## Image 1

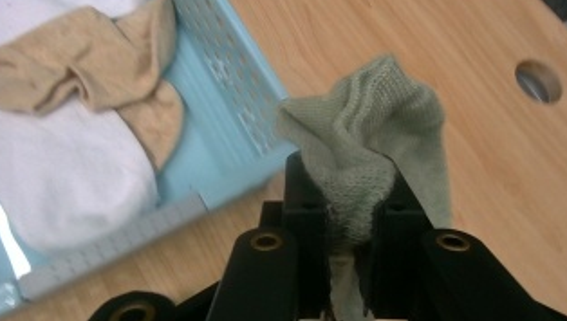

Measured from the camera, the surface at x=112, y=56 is 0.274 m away.
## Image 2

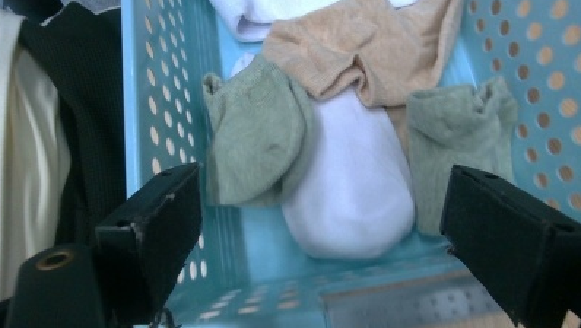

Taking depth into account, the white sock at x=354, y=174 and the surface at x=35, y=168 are 0.204 m apart.
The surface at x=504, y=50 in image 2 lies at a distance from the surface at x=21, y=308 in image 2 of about 0.239 m.
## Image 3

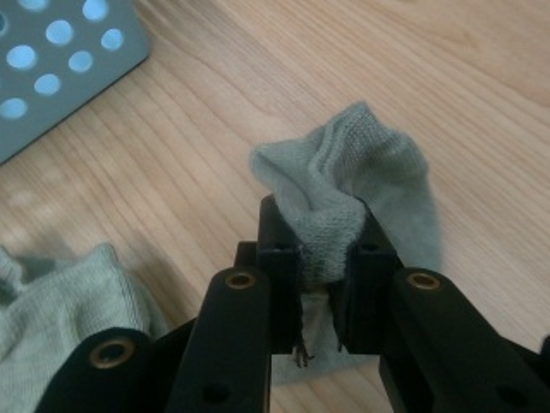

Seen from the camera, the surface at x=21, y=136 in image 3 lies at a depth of 0.148 m.
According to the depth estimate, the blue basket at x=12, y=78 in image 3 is 0.127 m from the camera.
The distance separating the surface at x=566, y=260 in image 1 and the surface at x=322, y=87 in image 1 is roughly 0.234 m.
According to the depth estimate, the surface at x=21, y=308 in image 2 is 0.049 m from the camera.
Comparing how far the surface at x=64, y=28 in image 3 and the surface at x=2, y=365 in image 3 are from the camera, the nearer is the surface at x=2, y=365 in image 3.
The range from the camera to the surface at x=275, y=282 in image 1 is 0.062 m.
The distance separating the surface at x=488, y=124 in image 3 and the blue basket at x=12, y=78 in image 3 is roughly 0.186 m.
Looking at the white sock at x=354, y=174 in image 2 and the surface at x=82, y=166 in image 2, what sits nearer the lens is the white sock at x=354, y=174 in image 2.
